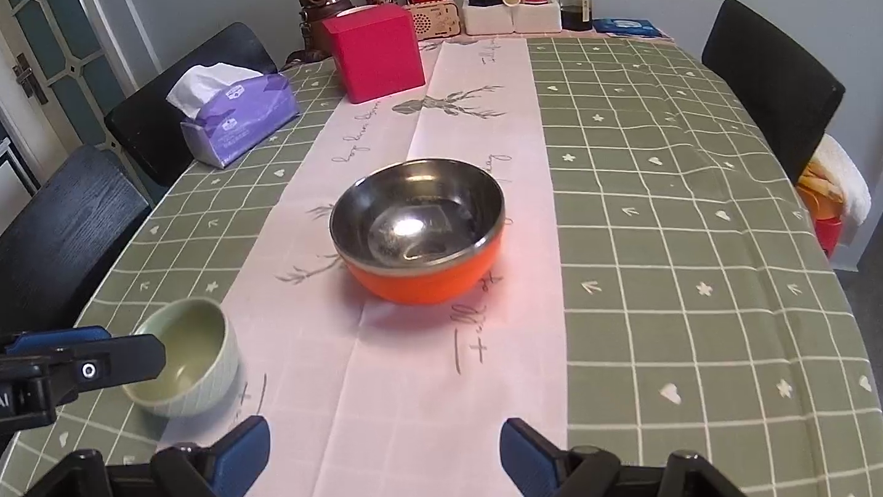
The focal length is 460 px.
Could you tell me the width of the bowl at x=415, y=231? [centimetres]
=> 12.4 centimetres
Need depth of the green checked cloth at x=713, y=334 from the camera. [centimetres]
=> 28.2 centimetres
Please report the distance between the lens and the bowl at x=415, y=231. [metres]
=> 0.358 metres
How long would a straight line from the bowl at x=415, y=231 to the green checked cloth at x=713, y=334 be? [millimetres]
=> 247 millimetres
